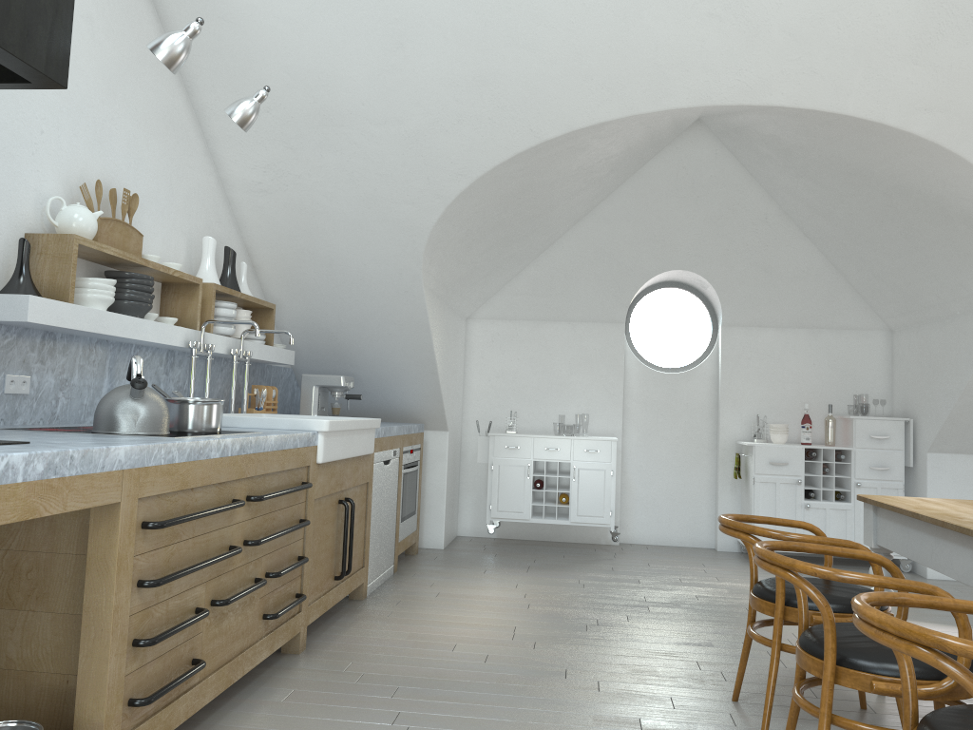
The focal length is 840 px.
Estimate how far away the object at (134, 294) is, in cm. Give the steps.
Endpoints: (115, 293), (154, 297)
True span ≈ 17.6 cm
Span in pixels = √((154 − 115)² + (297 − 293)²) = 39 px
Distance = focal length × true span ÷ span in pixels = 840 × 17.6 ÷ 39 = 379.1 cm
